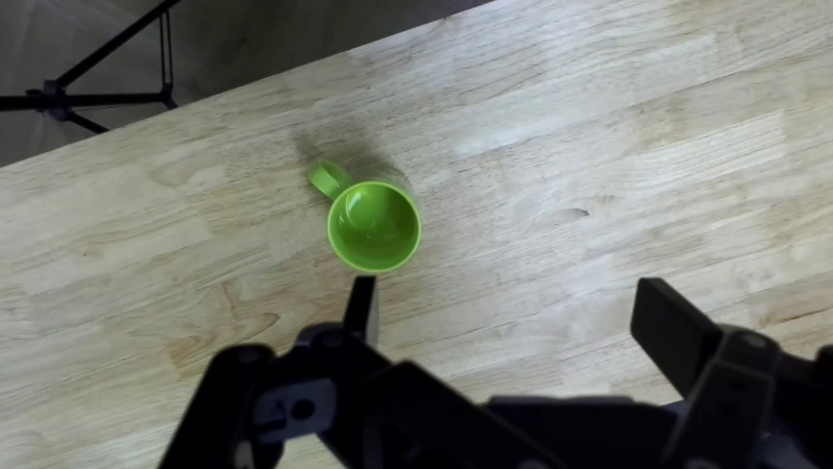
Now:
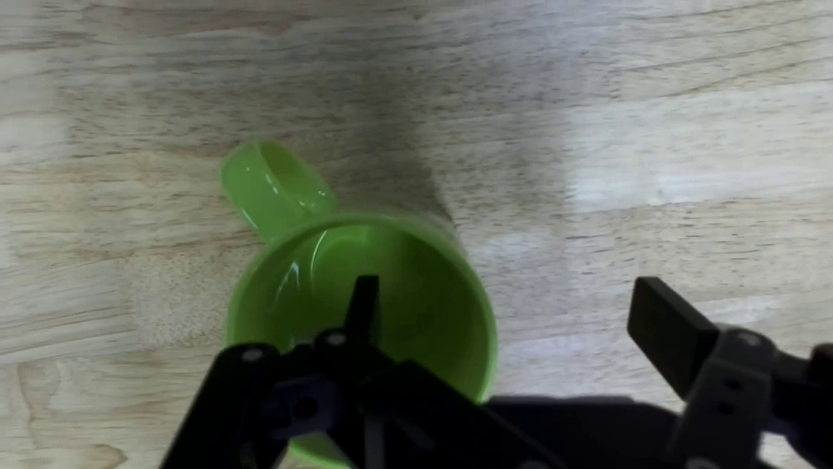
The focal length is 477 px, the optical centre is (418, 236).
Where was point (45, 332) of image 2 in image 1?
[231, 265]
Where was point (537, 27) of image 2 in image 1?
[422, 81]
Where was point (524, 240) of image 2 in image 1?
[439, 177]
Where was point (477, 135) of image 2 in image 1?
[407, 134]
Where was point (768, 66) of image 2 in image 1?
[528, 76]
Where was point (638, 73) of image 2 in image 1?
[472, 92]
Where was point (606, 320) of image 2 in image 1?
[485, 205]
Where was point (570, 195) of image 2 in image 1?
[454, 152]
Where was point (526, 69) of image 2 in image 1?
[421, 100]
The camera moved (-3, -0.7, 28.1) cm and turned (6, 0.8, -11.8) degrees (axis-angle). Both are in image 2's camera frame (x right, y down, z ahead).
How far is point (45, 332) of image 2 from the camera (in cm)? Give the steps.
Same point in image 1: (231, 265)
Lens distortion: small
Without the rotation = (231, 265) rotated by (-6, -0.8, 11.8) degrees = (215, 275)
Shift in x = 215 - 45 = 170 px
Pixels from centre = 215 - 418 = -203 px
Depth = (focal length · move right - pixels from centre · move ahead) / shift = (477 · (-3) - (-203) · 28.1) / 170 = (-1431 - (-5704.3)) / 170 = 4273.3 / 170 = 25.1 cm
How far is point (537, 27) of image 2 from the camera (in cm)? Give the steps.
Same point in image 1: (422, 81)
Lens distortion: small
Without the rotation = (422, 81) rotated by (-6, -0.8, 11.8) degrees = (441, 138)
Shift in y = 138 - 27 = 111 px
Pixels from centre = 138 - 236 = -98 px
Depth = (focal length · move down - pixels from centre · move ahead) / shift = (477 · (-0.7) - (-98) · 28.1) / 111 = (-333.9 - (-2753.8)) / 111 = 2419.9 / 111 = 21.8 cm
